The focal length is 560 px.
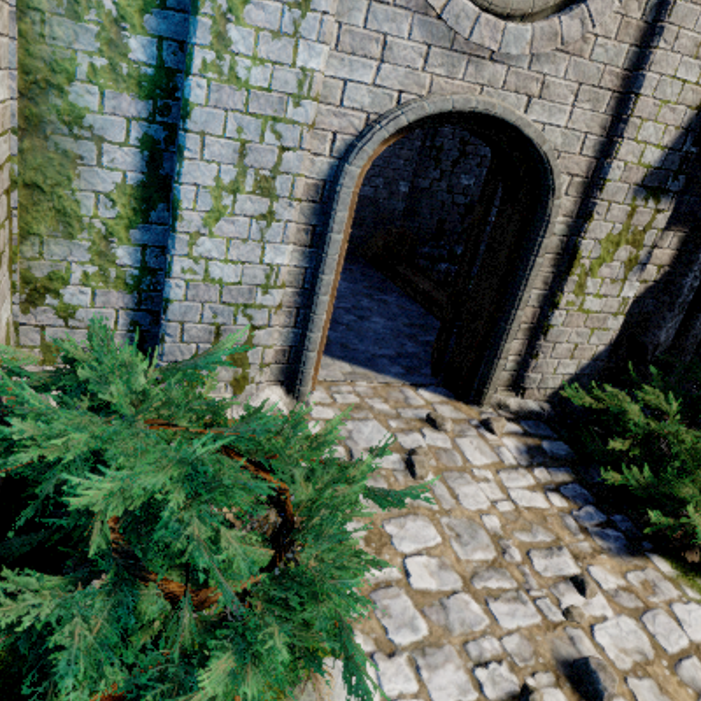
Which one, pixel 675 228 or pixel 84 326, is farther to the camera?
pixel 675 228

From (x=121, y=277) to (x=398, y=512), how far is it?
289 centimetres

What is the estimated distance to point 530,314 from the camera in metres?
5.96

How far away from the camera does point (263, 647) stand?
214cm

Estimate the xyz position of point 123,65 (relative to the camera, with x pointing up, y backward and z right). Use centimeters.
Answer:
(199, -371, -159)

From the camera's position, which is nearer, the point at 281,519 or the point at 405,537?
the point at 281,519

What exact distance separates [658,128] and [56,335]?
5.61 meters

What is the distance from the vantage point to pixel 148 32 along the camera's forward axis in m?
3.68

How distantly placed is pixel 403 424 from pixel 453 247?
23.5 feet

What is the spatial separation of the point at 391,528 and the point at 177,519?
2.26m

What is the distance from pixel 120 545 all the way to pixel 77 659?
502 mm

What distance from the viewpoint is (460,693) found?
3396 millimetres

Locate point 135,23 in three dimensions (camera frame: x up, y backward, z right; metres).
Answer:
(2.23, -3.63, -1.47)

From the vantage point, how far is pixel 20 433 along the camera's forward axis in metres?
2.44

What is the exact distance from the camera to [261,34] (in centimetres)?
376

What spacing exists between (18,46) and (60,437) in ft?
8.92

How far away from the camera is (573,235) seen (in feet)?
18.5

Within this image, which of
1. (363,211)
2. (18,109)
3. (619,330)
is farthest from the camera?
(363,211)

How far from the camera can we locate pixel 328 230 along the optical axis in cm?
461

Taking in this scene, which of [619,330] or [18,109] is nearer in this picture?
[18,109]

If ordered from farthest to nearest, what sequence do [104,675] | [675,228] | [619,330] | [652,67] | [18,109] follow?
[619,330] → [675,228] → [652,67] → [18,109] → [104,675]

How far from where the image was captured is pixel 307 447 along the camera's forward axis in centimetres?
350

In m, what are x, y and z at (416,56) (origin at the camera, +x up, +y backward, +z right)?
(2.28, -4.33, 0.49)
